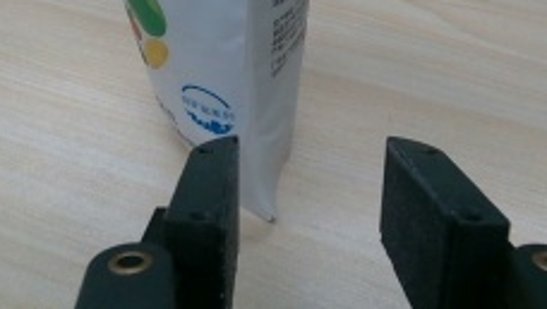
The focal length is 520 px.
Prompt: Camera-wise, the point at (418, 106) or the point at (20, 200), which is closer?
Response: point at (20, 200)

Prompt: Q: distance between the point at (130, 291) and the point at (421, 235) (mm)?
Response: 47

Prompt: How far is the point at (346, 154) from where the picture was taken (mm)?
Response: 196

